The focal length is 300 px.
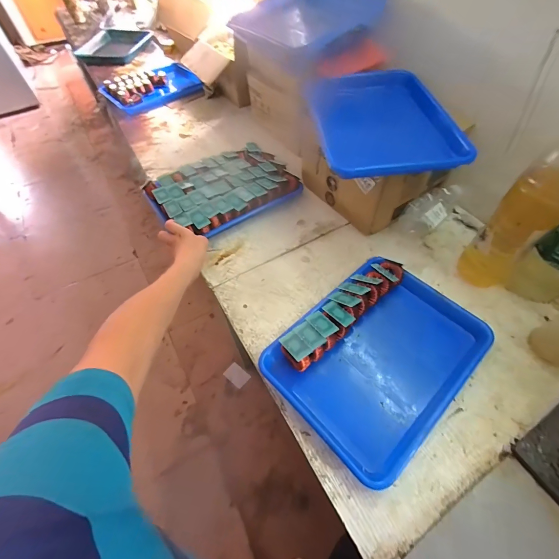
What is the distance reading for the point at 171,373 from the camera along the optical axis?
1275 mm

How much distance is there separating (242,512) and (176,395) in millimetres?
470

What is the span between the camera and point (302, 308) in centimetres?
58.0

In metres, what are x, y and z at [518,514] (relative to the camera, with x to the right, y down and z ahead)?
(0.299, 0.294, 0.378)

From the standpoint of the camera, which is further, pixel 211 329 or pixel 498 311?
pixel 211 329

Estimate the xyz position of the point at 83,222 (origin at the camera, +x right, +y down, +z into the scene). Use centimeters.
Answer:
(-125.1, -36.8, 196.7)

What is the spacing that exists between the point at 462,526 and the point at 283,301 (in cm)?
40.2

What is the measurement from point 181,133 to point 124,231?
3.314ft

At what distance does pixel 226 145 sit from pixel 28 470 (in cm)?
91.4

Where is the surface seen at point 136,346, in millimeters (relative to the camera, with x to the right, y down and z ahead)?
(-178, 83, 383)

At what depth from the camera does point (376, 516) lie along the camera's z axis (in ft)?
1.283

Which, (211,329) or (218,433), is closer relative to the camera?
(218,433)

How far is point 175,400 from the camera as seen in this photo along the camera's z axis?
1.193 meters

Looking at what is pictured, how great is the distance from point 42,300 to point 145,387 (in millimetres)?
817

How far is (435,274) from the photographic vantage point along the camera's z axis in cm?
61.1

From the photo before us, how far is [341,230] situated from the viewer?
0.691m

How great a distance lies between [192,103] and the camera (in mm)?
1110

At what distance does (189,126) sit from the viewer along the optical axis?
101.6cm

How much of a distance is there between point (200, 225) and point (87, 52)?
1.533m

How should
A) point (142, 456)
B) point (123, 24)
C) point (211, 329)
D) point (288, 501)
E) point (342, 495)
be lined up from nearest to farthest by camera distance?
point (342, 495) < point (288, 501) < point (142, 456) < point (211, 329) < point (123, 24)

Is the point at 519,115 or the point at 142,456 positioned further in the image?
the point at 142,456

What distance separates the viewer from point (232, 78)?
1.026 meters

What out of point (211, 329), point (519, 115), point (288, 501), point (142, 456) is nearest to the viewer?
point (519, 115)
